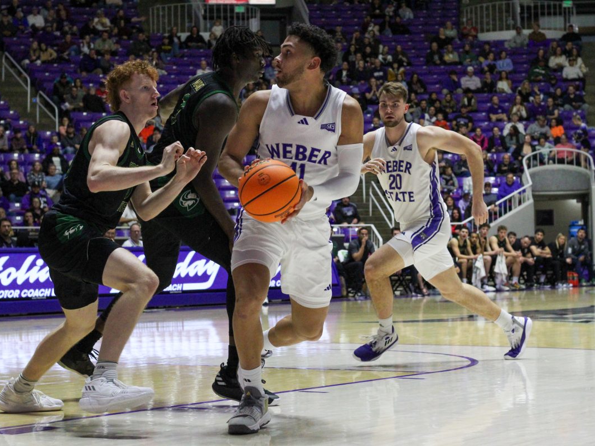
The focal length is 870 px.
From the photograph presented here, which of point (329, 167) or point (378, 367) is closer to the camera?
point (329, 167)

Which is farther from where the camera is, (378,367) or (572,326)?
(572,326)

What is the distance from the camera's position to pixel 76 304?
4.46m

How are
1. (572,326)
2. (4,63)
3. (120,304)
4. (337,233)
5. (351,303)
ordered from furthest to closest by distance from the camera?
(4,63) > (337,233) > (351,303) > (572,326) > (120,304)

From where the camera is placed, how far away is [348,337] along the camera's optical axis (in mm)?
8433

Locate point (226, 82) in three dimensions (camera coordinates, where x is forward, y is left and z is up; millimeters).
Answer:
(5005, 408, 808)

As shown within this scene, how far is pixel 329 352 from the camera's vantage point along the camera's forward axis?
7.04 meters

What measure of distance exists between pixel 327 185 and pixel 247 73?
104cm

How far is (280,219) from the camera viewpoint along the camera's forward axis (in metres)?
4.07

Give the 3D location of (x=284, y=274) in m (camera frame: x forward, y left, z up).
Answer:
(4.53, 0.07, -0.27)

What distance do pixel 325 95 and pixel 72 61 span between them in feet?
61.7

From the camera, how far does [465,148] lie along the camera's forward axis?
6.57 meters

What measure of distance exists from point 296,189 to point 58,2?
22.7 meters

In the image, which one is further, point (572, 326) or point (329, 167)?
point (572, 326)

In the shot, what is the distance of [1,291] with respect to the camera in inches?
474

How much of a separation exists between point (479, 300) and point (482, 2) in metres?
23.7

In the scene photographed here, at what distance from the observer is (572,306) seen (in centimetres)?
1211

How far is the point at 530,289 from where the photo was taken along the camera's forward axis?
1835cm

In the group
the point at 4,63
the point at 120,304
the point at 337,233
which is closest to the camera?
the point at 120,304

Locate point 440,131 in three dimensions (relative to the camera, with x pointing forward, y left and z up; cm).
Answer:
(666, -110, 70)

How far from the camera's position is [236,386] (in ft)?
14.9

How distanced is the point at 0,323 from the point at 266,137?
7.71m

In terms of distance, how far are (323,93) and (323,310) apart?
1.15 m
